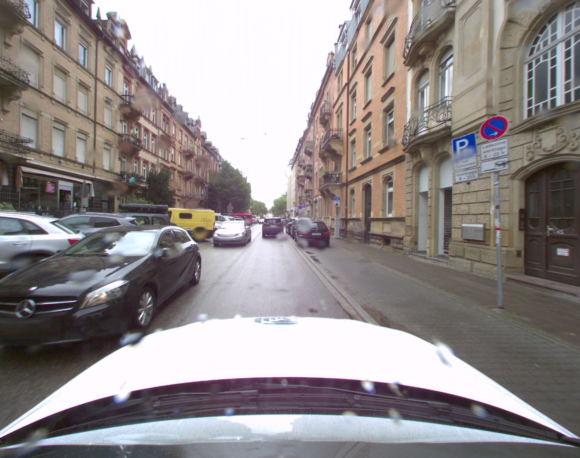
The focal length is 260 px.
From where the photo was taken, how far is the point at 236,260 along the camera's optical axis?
955 cm

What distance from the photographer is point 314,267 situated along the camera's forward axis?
27.0 feet

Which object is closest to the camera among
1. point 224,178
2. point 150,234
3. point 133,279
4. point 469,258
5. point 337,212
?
point 133,279

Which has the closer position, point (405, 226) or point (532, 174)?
point (532, 174)

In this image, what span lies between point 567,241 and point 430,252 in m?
4.06

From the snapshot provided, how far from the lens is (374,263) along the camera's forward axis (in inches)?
362

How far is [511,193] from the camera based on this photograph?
6738 mm

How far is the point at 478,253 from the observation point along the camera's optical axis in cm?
739

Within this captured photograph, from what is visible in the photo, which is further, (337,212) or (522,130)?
(337,212)

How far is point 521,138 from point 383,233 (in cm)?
750

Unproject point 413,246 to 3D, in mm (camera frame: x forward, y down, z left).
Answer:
(10912, 671, -4829)

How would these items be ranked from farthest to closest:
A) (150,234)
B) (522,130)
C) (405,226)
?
(405,226) → (522,130) → (150,234)

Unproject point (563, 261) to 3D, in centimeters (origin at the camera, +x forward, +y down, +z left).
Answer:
(586, 64, -556)

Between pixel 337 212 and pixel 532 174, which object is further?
pixel 337 212

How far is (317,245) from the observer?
14.9 m

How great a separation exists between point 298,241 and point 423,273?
8475 mm

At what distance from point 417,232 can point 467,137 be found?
6.08 m

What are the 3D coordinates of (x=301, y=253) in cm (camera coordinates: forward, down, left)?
(1149, 103, -44)

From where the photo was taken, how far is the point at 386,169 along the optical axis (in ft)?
43.6

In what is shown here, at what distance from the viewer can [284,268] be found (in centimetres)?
801

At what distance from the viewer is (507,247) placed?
6789 mm

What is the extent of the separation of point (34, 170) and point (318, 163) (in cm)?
2645

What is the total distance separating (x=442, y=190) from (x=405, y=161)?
2.25m
